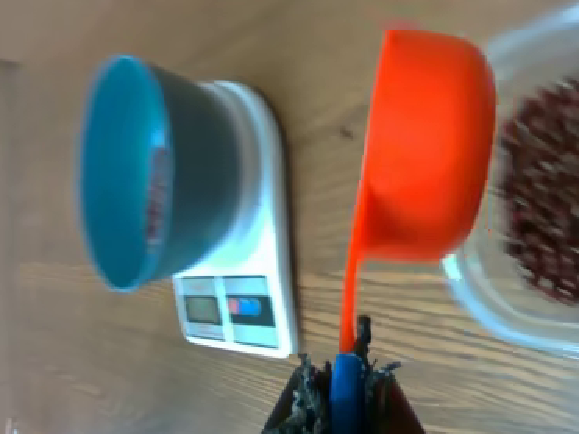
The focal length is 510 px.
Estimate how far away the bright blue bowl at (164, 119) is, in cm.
33.1
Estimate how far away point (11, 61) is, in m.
0.928
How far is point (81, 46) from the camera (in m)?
0.718
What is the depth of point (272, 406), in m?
0.404
